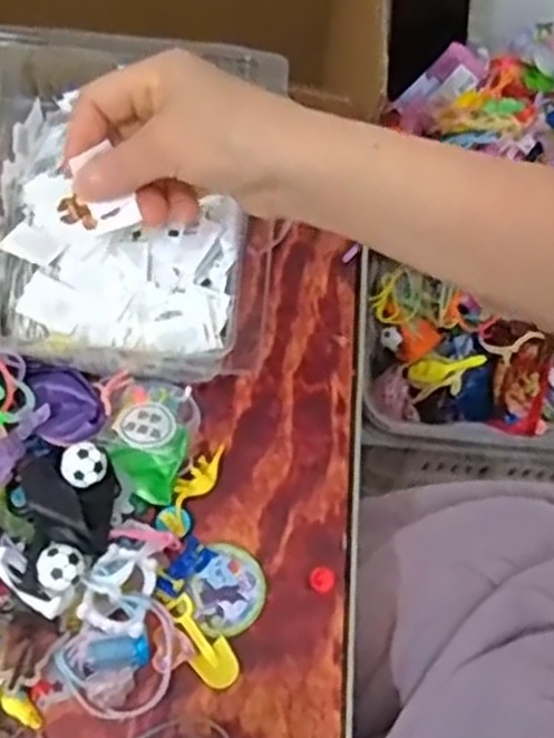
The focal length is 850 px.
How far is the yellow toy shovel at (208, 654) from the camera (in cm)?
41.8
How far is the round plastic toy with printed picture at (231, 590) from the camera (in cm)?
43.1
